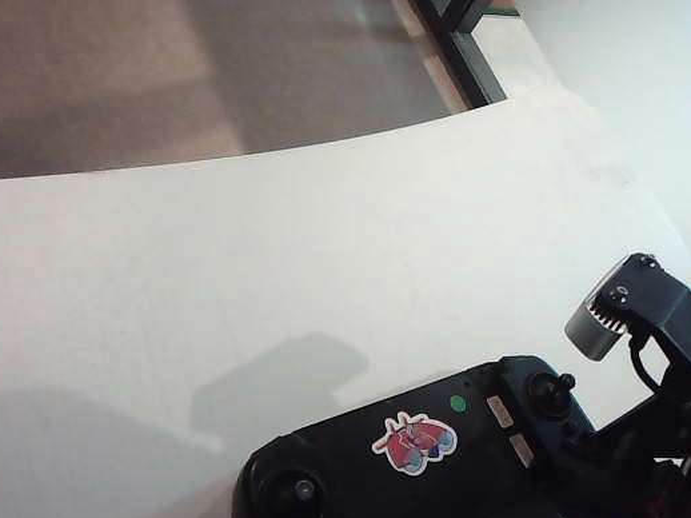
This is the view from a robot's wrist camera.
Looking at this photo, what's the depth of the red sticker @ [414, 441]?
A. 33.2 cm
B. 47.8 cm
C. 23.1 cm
A
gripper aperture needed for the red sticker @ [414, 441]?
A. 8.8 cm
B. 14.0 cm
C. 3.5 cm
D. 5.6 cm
C
